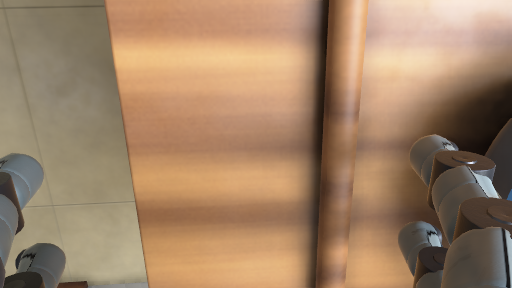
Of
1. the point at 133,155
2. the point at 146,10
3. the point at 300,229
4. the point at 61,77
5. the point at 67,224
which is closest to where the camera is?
the point at 146,10

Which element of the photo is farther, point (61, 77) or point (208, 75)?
point (61, 77)

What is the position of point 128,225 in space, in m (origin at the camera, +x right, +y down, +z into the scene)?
(-0.394, 0.252, 1.084)

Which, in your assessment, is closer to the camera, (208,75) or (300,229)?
(208,75)

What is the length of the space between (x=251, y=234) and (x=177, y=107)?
0.077m

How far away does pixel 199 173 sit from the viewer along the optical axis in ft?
0.564

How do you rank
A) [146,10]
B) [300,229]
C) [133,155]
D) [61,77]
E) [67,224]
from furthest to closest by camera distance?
[67,224]
[61,77]
[300,229]
[133,155]
[146,10]

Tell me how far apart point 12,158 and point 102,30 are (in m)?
0.883

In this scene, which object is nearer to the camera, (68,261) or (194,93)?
(194,93)

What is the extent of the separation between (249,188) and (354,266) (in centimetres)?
7.8

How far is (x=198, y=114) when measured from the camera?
0.162 m

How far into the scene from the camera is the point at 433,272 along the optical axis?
113 millimetres

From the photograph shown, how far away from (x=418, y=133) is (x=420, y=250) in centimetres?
6.9

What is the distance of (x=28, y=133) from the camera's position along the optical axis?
96.5 cm

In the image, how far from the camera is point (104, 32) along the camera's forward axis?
2.922 ft

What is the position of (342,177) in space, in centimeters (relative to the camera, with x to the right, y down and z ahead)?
(4.0, 1.5, 16.0)

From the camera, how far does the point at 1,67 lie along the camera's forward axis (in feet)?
2.960

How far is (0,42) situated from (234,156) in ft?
3.240

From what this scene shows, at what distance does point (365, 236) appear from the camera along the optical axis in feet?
0.628

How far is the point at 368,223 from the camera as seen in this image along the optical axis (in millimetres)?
189

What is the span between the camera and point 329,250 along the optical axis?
17.5 cm

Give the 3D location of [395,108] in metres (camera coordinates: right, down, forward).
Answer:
(0.067, -0.017, 0.167)

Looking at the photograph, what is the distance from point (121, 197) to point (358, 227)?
3.222 feet
